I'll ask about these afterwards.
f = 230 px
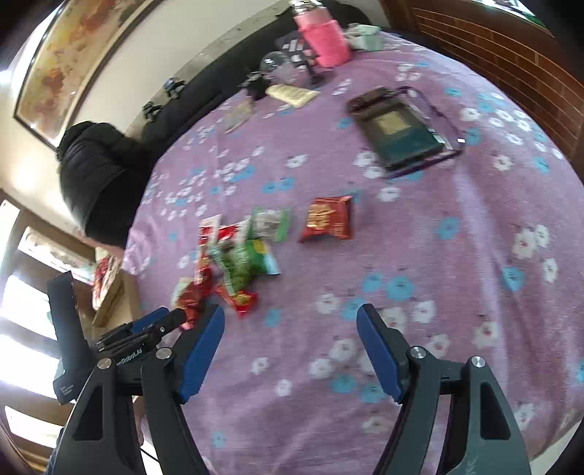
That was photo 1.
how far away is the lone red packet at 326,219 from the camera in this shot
19.3 cm
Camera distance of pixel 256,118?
41.1 cm
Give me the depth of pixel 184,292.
26.2 cm
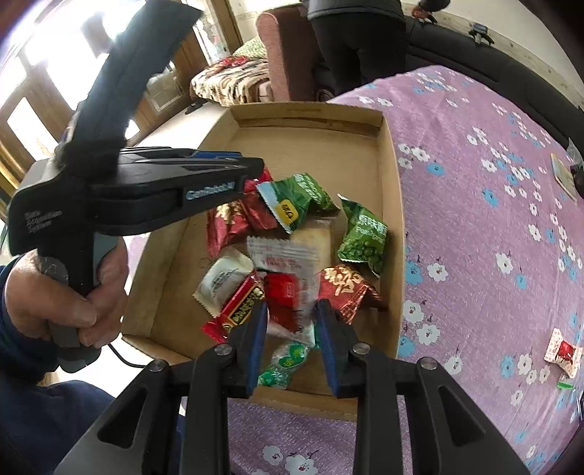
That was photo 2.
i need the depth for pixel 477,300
14.7 cm
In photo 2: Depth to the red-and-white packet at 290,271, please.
11.7 cm
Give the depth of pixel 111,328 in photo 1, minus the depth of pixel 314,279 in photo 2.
27.2 cm
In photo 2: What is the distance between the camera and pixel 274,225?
17.3 cm
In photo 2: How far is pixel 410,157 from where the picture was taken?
23.0 cm
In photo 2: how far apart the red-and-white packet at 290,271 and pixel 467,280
16.8 cm
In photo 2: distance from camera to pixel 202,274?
19.0 cm
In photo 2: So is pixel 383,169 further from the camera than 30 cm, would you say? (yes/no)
No
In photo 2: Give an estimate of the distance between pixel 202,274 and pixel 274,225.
8.0 cm
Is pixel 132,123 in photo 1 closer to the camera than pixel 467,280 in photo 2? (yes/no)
No
